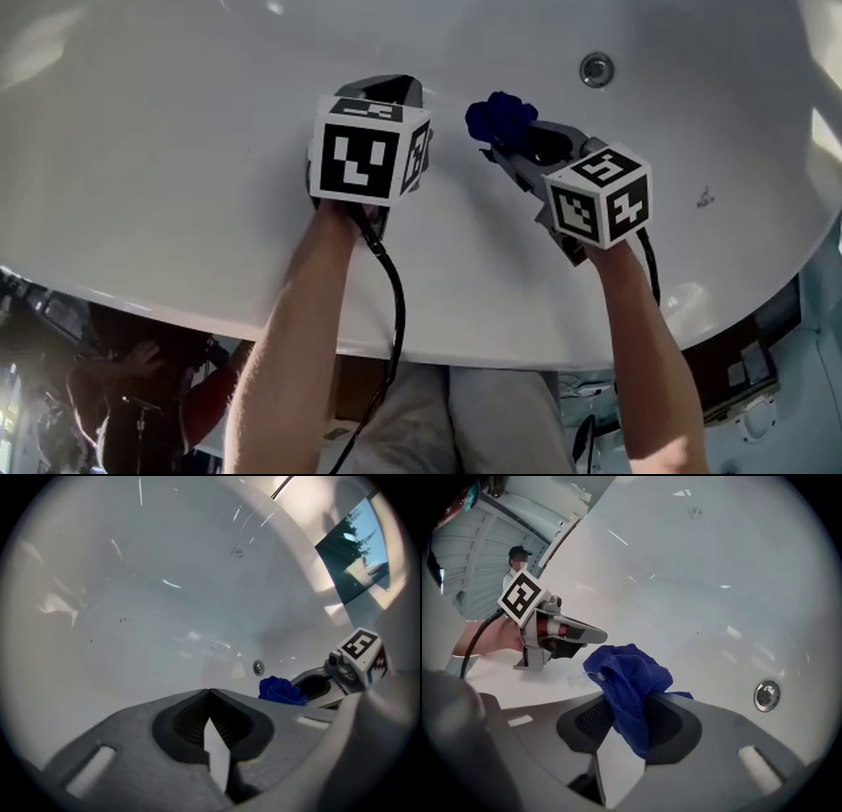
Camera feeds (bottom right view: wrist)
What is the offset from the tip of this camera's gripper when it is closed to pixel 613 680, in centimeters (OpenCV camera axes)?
(-1.0, -1.8, -1.9)

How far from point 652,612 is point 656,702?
39.4 centimetres

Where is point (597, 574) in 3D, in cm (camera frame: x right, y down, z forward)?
(-20.0, -39.4, 48.9)

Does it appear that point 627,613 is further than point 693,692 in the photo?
Yes

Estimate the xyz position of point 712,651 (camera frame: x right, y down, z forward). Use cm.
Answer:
(21.3, 2.3, 22.1)

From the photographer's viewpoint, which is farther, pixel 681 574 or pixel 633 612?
pixel 633 612

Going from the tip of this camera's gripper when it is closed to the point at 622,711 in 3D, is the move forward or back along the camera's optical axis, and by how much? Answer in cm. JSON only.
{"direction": "back", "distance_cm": 3.4}

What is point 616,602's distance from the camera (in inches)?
22.33

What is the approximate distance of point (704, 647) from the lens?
0.239m

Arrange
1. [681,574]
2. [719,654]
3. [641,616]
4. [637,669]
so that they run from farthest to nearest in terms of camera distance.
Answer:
[641,616] → [681,574] → [719,654] → [637,669]

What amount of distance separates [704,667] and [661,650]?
5.76 inches

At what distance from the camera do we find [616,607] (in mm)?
567

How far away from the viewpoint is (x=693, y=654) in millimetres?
255

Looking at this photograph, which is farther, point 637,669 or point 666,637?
point 666,637

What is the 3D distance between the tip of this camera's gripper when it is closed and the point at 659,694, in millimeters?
42

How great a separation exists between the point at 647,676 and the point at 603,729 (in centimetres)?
6.6

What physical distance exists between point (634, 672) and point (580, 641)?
11.3 cm

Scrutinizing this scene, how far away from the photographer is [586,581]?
19.36 inches

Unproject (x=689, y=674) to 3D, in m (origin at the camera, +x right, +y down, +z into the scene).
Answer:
(0.158, 0.086, 0.245)

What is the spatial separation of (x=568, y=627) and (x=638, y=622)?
1.139 ft

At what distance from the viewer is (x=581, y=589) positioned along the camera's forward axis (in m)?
0.497

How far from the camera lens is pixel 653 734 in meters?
0.072

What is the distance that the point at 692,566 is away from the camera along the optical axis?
0.260 m

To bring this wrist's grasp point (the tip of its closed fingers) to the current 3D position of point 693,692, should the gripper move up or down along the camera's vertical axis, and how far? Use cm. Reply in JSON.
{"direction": "down", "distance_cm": 7.9}

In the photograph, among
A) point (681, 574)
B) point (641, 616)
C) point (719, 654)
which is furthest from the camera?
point (641, 616)

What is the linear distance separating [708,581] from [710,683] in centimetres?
30.8

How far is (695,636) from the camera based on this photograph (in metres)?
0.264
